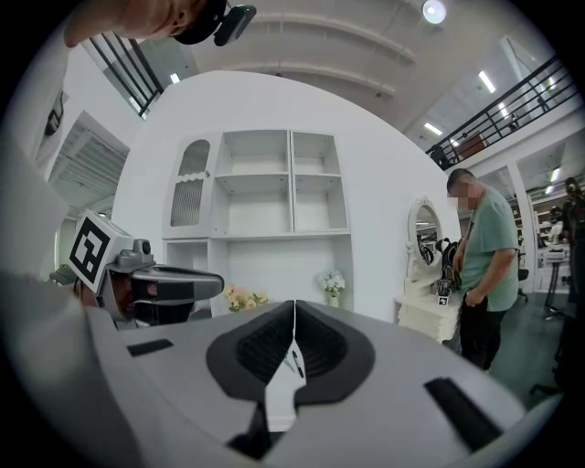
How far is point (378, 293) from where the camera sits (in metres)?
0.920

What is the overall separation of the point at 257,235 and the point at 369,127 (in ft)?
5.106

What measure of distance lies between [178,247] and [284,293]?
28.39 inches

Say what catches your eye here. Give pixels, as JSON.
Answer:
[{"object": "person", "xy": [484, 266]}]

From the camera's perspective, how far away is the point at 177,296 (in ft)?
0.375

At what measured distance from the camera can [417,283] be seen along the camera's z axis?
0.885 metres

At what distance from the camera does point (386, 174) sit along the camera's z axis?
41.92 inches

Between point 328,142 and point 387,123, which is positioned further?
point 387,123

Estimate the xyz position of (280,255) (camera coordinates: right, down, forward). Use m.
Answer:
(-0.098, 0.140, 0.880)

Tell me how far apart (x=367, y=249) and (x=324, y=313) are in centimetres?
100.5

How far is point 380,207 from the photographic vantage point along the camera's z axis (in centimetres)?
100.9

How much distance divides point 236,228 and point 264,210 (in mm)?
223

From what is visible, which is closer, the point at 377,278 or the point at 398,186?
the point at 377,278

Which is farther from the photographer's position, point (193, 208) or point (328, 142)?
point (328, 142)

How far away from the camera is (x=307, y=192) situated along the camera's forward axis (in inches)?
36.44

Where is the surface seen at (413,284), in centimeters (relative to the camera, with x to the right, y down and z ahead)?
(97.7, 42.1, 89.6)

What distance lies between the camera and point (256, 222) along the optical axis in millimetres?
886

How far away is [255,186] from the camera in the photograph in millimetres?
798
